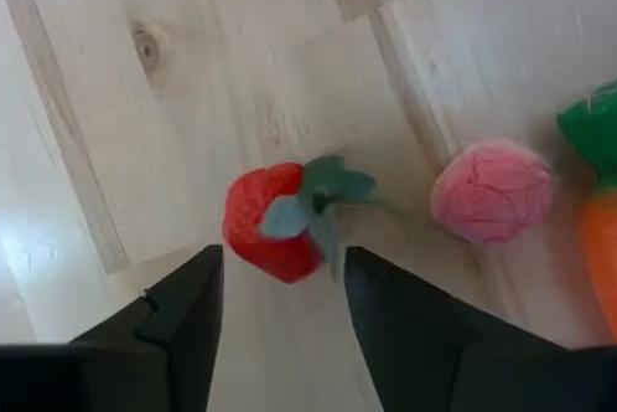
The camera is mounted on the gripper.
The orange carrot near (616,263) lies roughly 0.074 metres from the fingertips.
The red strawberry near (283,219) is located 0.012 metres from the end effector's fingertips.
